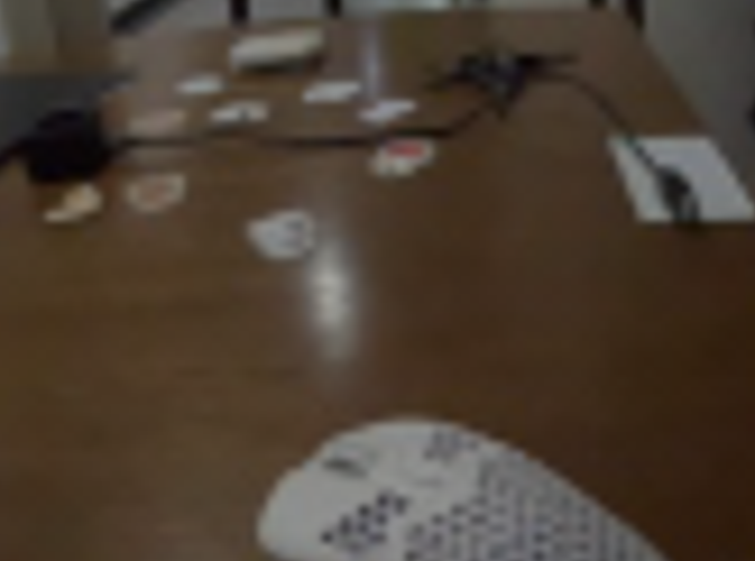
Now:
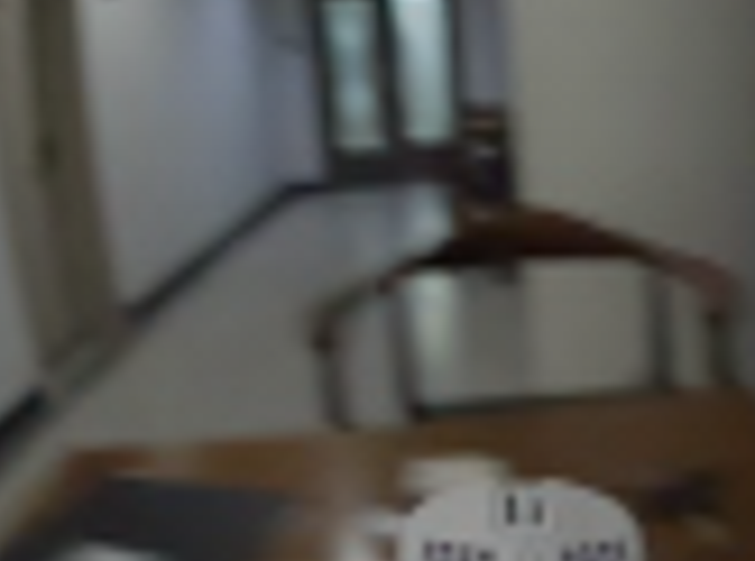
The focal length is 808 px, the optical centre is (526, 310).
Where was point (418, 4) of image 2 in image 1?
out of view
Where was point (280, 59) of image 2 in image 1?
out of view
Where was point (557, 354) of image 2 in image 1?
hidden
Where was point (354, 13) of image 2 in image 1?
out of view
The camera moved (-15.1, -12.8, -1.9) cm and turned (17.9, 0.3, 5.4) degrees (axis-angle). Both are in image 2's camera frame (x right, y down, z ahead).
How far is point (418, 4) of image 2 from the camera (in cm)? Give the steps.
In image 1: out of view, so can't triangulate
Depth by eye ≈ 637.5 cm
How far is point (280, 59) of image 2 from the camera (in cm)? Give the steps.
In image 1: out of view, so can't triangulate
Depth by eye ≈ 642.2 cm
